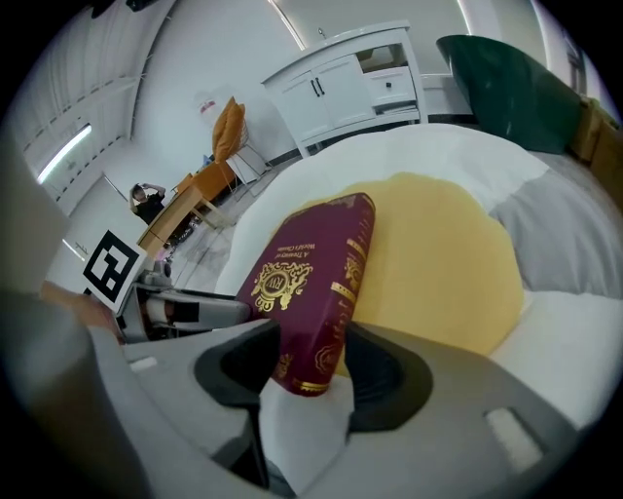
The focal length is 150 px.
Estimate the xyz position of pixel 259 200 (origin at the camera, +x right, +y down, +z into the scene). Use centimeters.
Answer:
(-18.9, -17.8, 46.9)

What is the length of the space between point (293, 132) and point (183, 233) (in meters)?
2.150

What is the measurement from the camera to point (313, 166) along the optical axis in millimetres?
437

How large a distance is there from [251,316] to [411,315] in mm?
171

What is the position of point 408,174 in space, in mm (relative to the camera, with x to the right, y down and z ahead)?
(181, -150, 237)

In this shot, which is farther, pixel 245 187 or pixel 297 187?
pixel 245 187

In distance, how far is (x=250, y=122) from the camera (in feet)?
4.264

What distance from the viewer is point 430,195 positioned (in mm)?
192

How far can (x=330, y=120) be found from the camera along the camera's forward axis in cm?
82.0

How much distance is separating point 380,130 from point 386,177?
119.6 centimetres

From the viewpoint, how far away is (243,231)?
422mm

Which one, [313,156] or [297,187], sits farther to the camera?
[313,156]

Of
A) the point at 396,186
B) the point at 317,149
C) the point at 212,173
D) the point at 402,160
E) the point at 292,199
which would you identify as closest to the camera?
the point at 396,186

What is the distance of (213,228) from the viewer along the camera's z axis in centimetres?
127.7

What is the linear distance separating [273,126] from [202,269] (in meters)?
1.620

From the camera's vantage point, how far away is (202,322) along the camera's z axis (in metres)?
0.108

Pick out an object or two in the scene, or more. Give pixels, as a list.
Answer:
- cushion (438,264)

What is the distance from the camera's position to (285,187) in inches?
17.09
